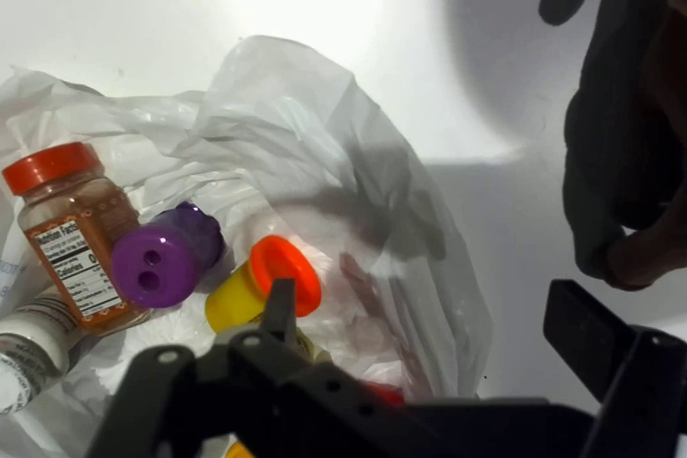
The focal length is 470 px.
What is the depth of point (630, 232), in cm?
27.7
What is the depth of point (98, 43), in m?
0.267
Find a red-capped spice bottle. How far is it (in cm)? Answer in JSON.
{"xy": [84, 241], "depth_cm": 25.4}
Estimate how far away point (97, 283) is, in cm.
26.1
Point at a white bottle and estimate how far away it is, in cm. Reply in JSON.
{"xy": [13, 362], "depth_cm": 23.4}
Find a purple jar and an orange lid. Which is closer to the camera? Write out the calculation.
Purple jar: at (160, 266), depth: about 24.0 cm
Orange lid: at (299, 264), depth: about 28.2 cm
Compare the depths: 24.0 < 28.2
Answer: purple jar
